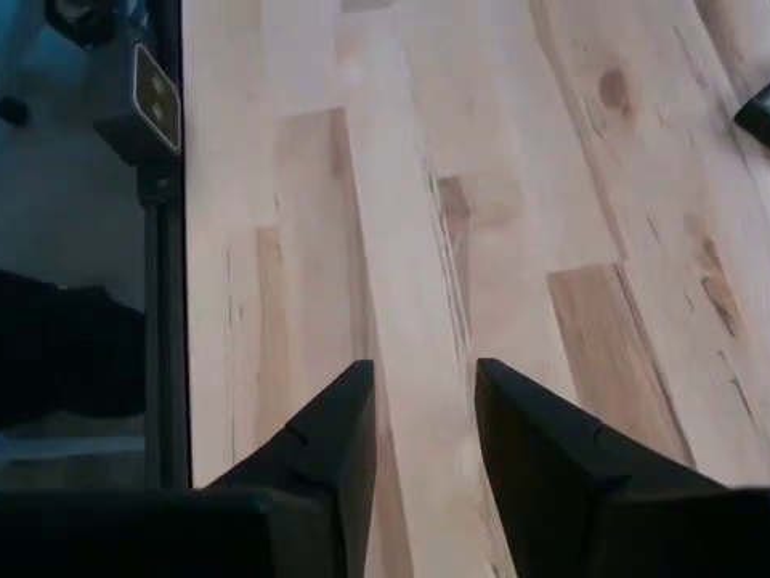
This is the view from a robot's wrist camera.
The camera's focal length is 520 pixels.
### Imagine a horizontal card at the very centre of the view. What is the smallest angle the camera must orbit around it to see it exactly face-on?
19°

